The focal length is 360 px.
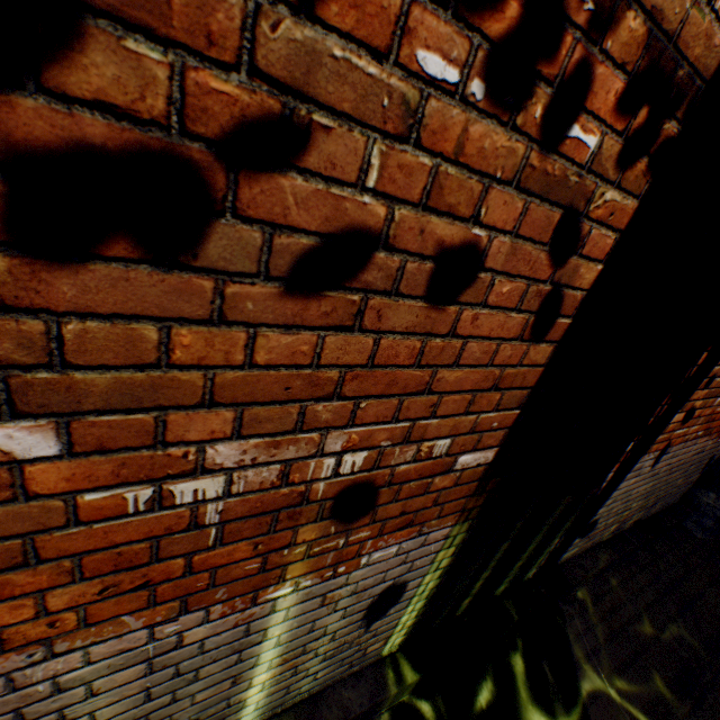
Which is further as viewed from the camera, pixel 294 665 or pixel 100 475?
pixel 294 665

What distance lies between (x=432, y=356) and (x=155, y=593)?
102 centimetres

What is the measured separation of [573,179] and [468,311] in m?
0.42

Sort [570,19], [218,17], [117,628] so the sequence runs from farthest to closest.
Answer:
[117,628] → [570,19] → [218,17]

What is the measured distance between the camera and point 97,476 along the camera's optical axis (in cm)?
74

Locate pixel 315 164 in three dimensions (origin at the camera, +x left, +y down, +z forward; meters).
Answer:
(0.08, -0.34, 0.63)

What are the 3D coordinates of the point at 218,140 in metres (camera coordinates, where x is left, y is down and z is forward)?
(0.21, -0.33, 0.55)

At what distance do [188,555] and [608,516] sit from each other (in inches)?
146

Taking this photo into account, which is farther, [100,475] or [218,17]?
[100,475]

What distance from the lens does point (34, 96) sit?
0.44m

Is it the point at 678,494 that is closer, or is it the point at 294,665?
the point at 294,665

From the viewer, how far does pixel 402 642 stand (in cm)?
233

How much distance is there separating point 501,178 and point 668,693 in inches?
181

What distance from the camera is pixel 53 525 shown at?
751mm

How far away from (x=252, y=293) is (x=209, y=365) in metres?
0.17

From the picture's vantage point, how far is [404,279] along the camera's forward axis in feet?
2.77

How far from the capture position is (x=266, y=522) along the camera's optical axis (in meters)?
1.07

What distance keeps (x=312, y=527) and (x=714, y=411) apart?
3756 millimetres

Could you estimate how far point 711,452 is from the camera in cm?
416

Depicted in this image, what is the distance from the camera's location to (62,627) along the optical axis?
0.91 metres

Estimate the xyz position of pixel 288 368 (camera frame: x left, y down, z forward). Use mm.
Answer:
(163, 19, 822)

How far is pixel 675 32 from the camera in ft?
2.76

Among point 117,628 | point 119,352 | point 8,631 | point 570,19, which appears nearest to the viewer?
point 119,352
